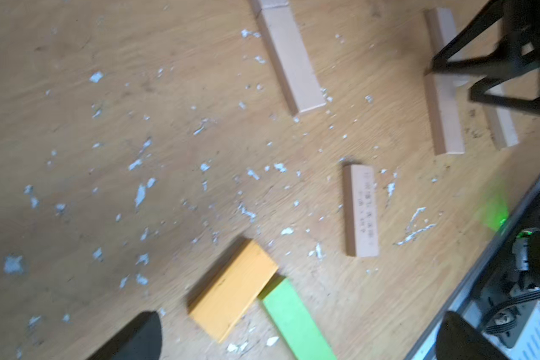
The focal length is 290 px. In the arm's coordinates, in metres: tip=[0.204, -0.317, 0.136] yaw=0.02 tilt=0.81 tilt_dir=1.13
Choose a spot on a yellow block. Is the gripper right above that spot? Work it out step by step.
Yellow block: at (221, 305)
Going straight down, the gripper lands at: (222, 282)
Error right in the picture ≈ 0.000 m
Error up in the picture ≈ -0.013 m
Picture right, in the arm's axes = (cos(yaw), sin(yaw)) = (cos(0.02), sin(0.02)) = (1.000, 0.020)
Picture up, in the arm's axes = (-sin(yaw), cos(yaw)) = (-0.020, 1.000)
Move = error right × picture right + error up × picture up = 0.000 × (1.000, 0.020) + (-0.013) × (-0.020, 1.000) = (0.000, -0.013) m
Target = tip + move = (0.204, -0.317) + (0.000, -0.013) = (0.204, -0.330) m
Distance to move = √(0.000² + (-0.013)²) = 0.013 m
Lined up (within 0.02 m)? 0.013 < 0.02, so yes
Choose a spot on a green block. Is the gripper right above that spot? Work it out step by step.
Green block: at (309, 346)
Going straight down, the gripper lands at: (222, 282)
Error right in the picture ≈ 0.067 m
Error up in the picture ≈ -0.045 m
Picture right, in the arm's axes = (cos(yaw), sin(yaw)) = (cos(0.02), sin(0.02)) = (1.000, 0.020)
Picture up, in the arm's axes = (-sin(yaw), cos(yaw)) = (-0.020, 1.000)
Move = error right × picture right + error up × picture up = 0.067 × (1.000, 0.020) + (-0.045) × (-0.020, 1.000) = (0.068, -0.044) m
Target = tip + move = (0.204, -0.317) + (0.068, -0.044) = (0.272, -0.361) m
Distance to move = √(0.068² + (-0.044)²) = 0.081 m
Lined up (within 0.02 m)? 0.081 ≥ 0.02, so no
